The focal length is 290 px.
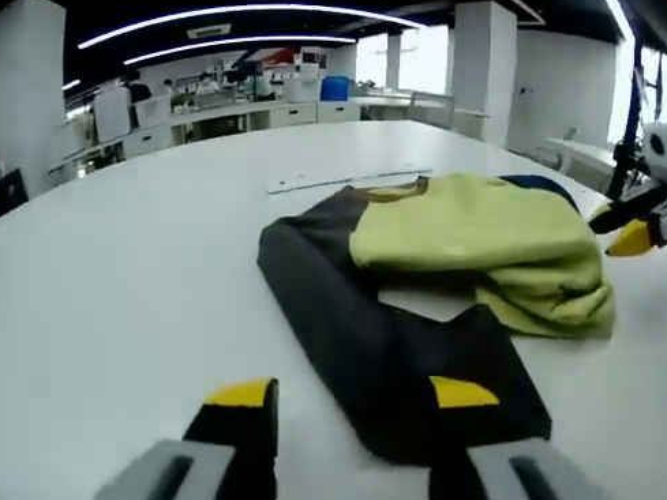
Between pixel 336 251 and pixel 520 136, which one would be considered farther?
pixel 520 136

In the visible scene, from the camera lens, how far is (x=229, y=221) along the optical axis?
31.6 cm

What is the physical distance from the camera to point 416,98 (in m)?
2.434

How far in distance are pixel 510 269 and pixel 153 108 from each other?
239.9cm

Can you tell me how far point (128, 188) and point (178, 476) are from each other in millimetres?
593

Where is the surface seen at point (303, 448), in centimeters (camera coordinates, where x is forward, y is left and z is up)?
(11.4, 1.6, -9.5)

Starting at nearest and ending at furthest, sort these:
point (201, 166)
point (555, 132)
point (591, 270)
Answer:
point (591, 270) → point (201, 166) → point (555, 132)

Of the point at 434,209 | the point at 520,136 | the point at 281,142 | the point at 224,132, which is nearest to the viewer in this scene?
the point at 434,209

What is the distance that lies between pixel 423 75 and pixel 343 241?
6.412 meters

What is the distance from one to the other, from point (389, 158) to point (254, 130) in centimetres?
242.0

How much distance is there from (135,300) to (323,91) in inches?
103.17

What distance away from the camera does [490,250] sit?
18.1 cm

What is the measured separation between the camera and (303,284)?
0.191m

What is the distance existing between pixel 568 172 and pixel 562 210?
7.934ft

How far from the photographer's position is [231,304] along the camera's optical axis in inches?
7.95

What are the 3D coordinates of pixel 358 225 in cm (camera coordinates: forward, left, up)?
(28.2, -2.4, 2.4)

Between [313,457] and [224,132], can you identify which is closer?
[313,457]

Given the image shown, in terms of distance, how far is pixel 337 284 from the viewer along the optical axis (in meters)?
0.182

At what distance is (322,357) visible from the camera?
0.496ft

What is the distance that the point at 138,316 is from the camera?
0.609 ft

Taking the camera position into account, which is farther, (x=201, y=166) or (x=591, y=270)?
(x=201, y=166)

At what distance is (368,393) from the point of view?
12.2cm

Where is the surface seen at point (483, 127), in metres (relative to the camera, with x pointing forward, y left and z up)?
(3.620, -2.222, 1.872)
